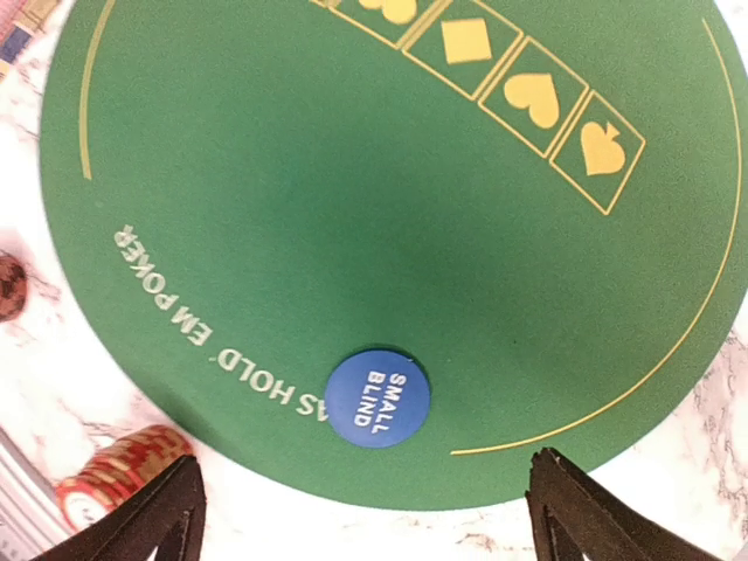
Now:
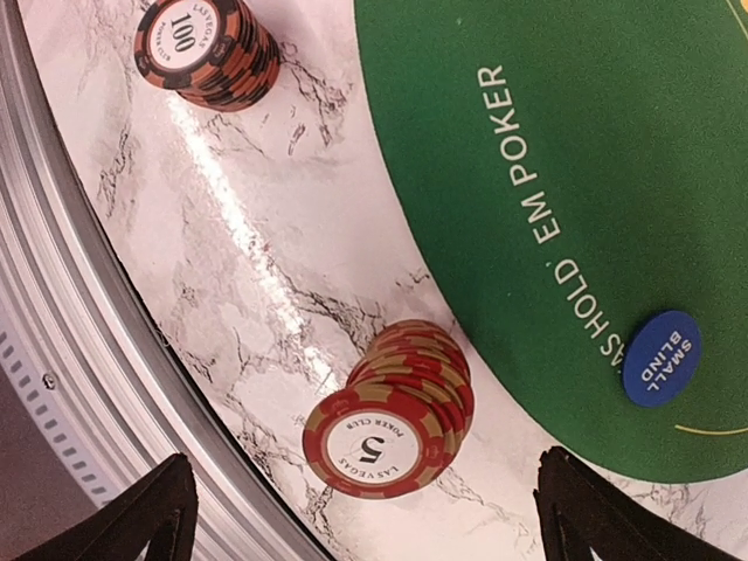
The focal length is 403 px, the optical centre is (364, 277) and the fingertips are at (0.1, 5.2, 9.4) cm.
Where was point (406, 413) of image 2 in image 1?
[87, 491]
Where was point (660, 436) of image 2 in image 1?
[436, 467]
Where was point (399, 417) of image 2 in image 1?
[87, 495]
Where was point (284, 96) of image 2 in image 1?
[34, 300]
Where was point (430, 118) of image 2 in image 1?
[99, 286]
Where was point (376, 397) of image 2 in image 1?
[72, 484]
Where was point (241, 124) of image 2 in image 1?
[22, 325]
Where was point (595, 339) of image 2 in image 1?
[288, 404]
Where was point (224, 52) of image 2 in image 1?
out of view
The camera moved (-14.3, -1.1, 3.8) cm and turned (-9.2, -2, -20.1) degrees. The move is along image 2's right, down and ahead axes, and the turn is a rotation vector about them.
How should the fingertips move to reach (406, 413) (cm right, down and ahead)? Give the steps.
Same point in image 1: (87, 491)
Lens distortion: too large to triangulate
Estimated depth ≈ 10.0 cm
Right of the camera = (x - centre x) × depth / focal length = (406 - 364) × 10.0 / 403 = 1.0 cm
Down from the camera = (y - centre y) × depth / focal length = (413 - 277) × 10.0 / 403 = 3.4 cm
From the fingertips = (right, down, depth) - fingertips = (1.0, 3.4, 10.0) - (0.1, 5.2, 9.4) = (0.9, -1.8, 0.6) cm
If I closed now, would that point be between the fingertips? maybe
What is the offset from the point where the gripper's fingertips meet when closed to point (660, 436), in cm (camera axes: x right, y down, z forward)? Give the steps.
Same point in image 1: (436, 467)
Lens distortion: too large to triangulate
Estimated depth ≈ 16.1 cm
Right of the camera ≈ 15.7 cm
Down from the camera ≈ 8.4 cm
From the fingertips = (right, down, depth) - fingertips = (15.7, 8.4, 16.1) - (0.1, 5.2, 9.4) = (15.6, 3.2, 6.7) cm
If I closed now, would that point be between the fingertips? no
